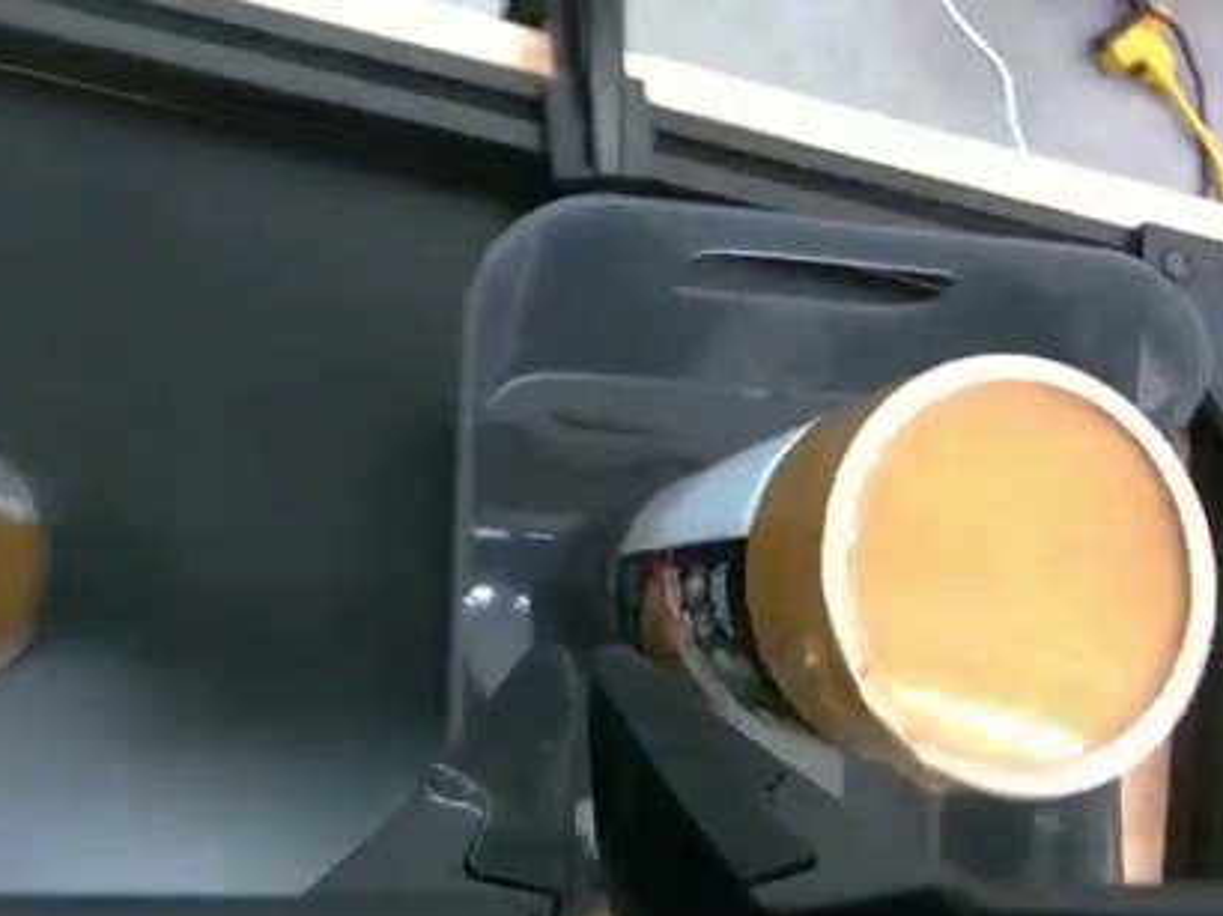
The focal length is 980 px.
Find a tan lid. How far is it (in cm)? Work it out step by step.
Pixel: (991, 657)
Opposite edges: (933, 779), (1038, 360)
Span in pixels = √((1038 - 933)² + (779 - 360)²) = 432 px
True span ≈ 5.2 cm
Depth = focal length × true span / span in pixels = 980 × 5.2 / 432 = 11.8 cm
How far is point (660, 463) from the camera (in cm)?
23.7
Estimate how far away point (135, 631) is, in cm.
21.9
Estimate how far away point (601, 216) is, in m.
0.168
